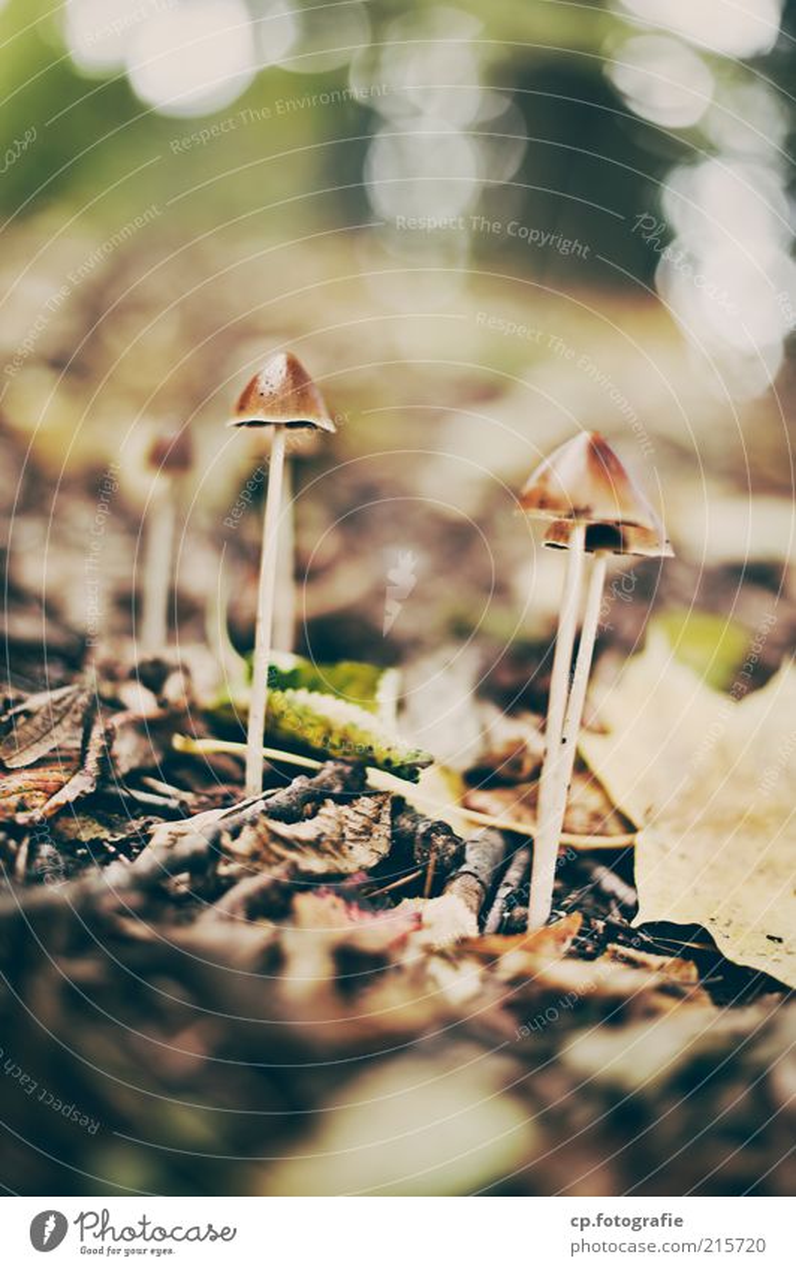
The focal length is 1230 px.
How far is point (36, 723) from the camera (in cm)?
23.5
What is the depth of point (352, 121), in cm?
23.0
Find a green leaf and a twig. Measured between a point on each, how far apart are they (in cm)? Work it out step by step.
Green leaf: pixel (340, 732), depth ~ 23.1 cm
Twig: pixel (410, 796), depth ~ 23.2 cm
Offset in the image plane ~ 1.8 cm
Depth offset = 23.2 - 23.1 = 0.1 cm
Total distance = sqrt(offset in the image plane**2 + depth offset**2) = sqrt(1.8**2 + 0.1**2) = 1.8 cm
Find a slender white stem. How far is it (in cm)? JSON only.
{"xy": [555, 735], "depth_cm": 23.0}
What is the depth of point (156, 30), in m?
0.229
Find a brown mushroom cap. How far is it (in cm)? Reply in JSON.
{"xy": [593, 500], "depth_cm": 21.0}
